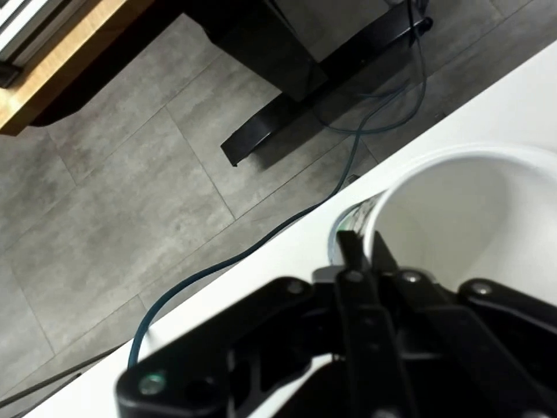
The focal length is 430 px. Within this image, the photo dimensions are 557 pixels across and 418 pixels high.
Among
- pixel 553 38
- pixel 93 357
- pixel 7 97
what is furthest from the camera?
pixel 93 357

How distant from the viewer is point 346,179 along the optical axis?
1223mm

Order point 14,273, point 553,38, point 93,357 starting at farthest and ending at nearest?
point 14,273, point 93,357, point 553,38

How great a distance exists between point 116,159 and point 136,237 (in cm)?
27.9

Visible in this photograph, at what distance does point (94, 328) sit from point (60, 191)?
1.702ft

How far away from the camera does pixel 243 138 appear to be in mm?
1182

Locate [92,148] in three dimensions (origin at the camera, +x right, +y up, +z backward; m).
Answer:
(-0.660, 0.215, -1.514)

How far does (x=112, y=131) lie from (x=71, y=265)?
51.9 cm

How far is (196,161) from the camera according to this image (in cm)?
137.9

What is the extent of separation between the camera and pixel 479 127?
1.048 ft

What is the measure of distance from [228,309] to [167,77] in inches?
55.38

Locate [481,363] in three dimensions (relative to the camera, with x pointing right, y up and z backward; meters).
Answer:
(0.041, -0.031, -0.085)

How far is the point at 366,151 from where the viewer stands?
3.932 ft

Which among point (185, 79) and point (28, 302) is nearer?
point (185, 79)

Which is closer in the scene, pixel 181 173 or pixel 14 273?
pixel 181 173

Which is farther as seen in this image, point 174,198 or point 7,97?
point 174,198

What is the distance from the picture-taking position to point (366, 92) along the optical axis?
1.190 meters

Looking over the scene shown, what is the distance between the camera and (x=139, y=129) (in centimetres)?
144.3

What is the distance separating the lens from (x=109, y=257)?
1513 millimetres

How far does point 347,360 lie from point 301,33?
127.0 centimetres

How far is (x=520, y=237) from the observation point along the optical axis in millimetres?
193

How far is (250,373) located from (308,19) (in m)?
1.272

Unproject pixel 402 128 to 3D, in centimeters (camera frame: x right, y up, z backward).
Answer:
(33.9, 22.0, -116.3)
